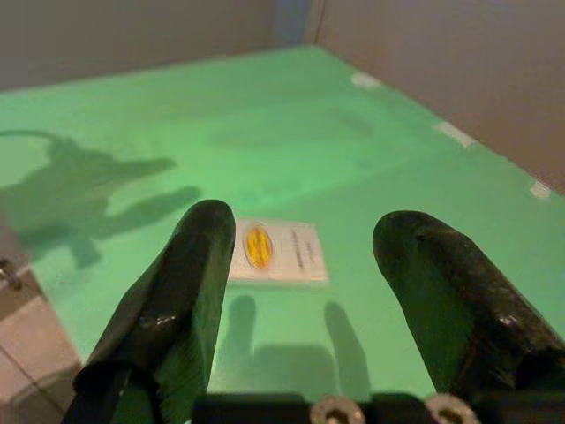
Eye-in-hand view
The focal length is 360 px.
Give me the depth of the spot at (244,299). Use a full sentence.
Measured from the camera, the spot at (244,299) is 0.225m away.

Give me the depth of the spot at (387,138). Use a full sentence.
Measured from the camera, the spot at (387,138) is 0.408m away.

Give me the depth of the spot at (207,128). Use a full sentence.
Measured from the camera, the spot at (207,128) is 0.362m away.

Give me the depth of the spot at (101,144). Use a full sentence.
Measured from the camera, the spot at (101,144) is 0.320m away.

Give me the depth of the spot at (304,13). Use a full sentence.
Measured from the camera, the spot at (304,13) is 0.911m away.

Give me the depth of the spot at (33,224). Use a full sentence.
Measured from the camera, the spot at (33,224) is 0.249m away.

